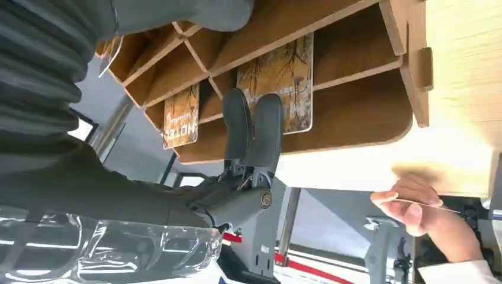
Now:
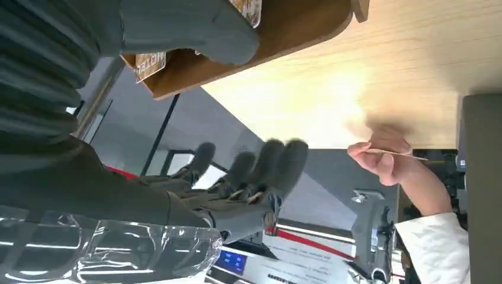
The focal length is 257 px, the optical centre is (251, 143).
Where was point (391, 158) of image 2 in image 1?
[418, 208]
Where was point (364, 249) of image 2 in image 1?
[378, 280]
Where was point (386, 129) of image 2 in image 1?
[413, 178]
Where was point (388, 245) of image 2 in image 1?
[405, 280]
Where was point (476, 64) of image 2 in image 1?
out of view
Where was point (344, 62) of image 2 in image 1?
hidden
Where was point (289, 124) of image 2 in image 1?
[308, 166]
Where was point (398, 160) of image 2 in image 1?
[426, 210]
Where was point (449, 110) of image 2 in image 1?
[482, 163]
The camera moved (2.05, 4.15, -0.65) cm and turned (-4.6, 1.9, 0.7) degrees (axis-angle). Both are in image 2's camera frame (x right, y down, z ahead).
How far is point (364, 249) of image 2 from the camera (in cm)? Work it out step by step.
Match in image 1: (378, 280)
Lens distortion: small
Without the rotation = (378, 280) rotated by (4.6, -1.9, -0.7) degrees = (365, 251)
Disparity in y = 251 − 249 = 2 px, too small to triangulate
Depth ≈ 305.8 cm
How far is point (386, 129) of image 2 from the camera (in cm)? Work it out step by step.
Match in image 1: (413, 178)
Lens distortion: small
Without the rotation = (413, 178) rotated by (4.6, -1.9, -0.7) degrees = (400, 155)
Disparity in y = 155 − 129 = 26 px
Pixels from centre = 155 − 143 = 12 px
Depth = (focal length × move down − pixels from centre × move ahead) ÷ disparity = (257 × 4.15 − 12 × (-0.65)) ÷ 26 = (1066.55 − (-7.8)) ÷ 26 = 1074.35 ÷ 26 = 41.3 cm
